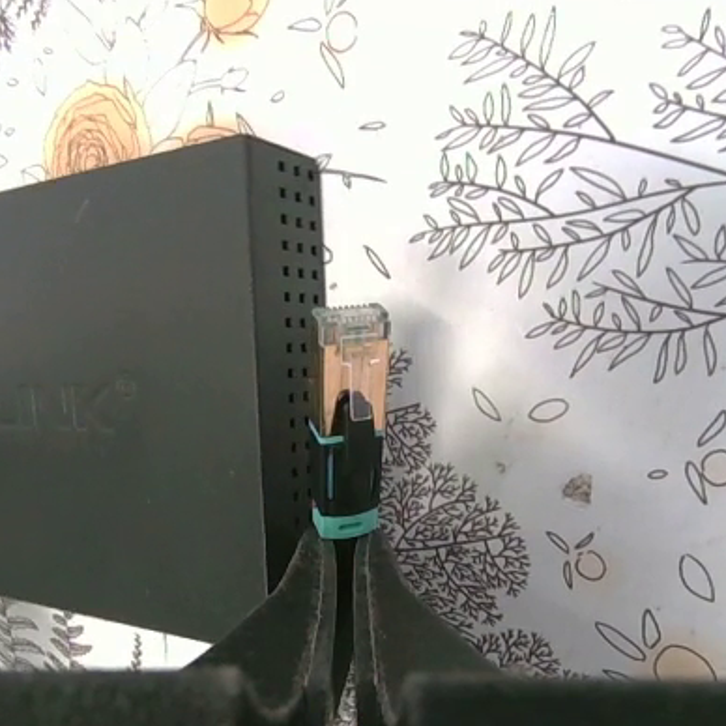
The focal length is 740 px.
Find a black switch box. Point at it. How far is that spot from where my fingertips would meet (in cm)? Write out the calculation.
Where the fingertips would meet: at (349, 546), depth ≈ 14.9 cm
Black switch box: at (70, 354), depth ≈ 16.2 cm
Forward = object depth − fingertip depth = 16.2 − 14.9 = 1.3 cm
Right of the fingertips ≈ -6.2 cm
Down from the fingertips ≈ -4.1 cm
Straight-line distance = √(forward² + right² + down²) = √(1.3² + (-6.2)² + (-4.1)²) = 7.5 cm
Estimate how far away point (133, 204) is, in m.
0.147
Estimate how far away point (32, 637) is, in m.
0.226
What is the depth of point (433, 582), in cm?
15.2
